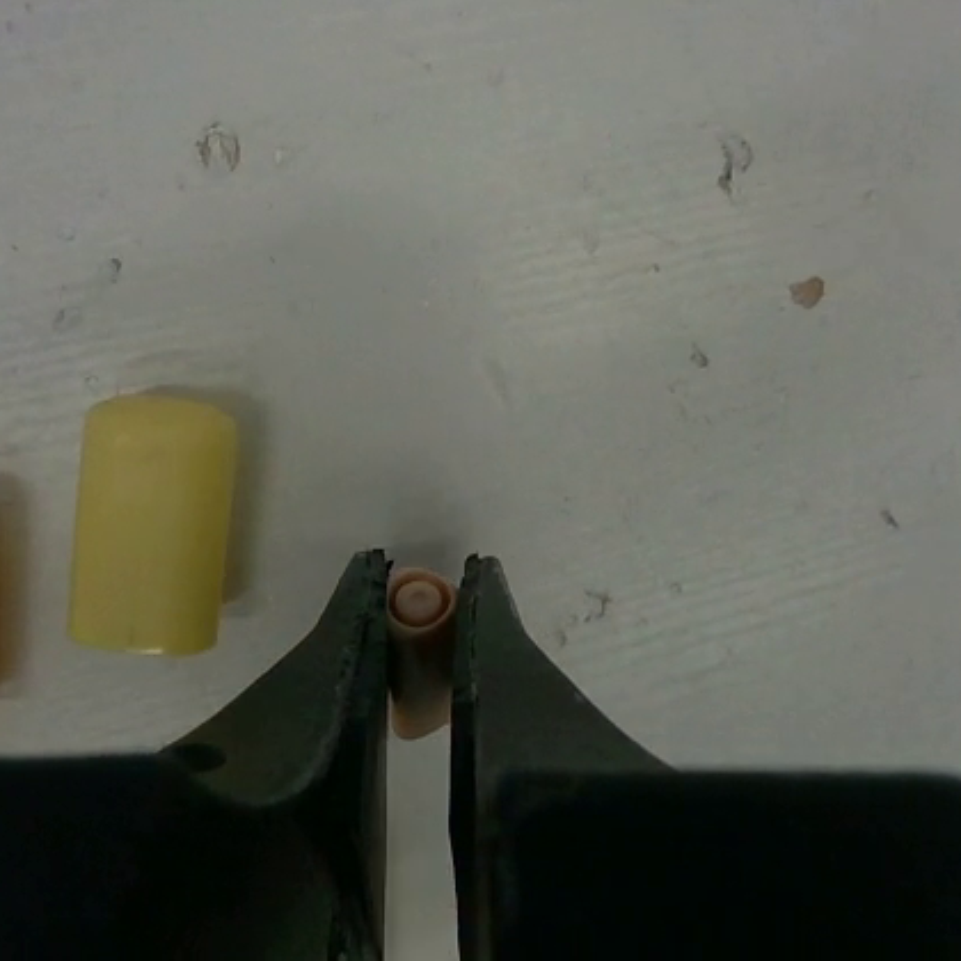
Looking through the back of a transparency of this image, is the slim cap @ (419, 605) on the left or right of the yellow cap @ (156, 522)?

left

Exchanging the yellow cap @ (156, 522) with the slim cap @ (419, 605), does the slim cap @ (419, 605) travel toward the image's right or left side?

left

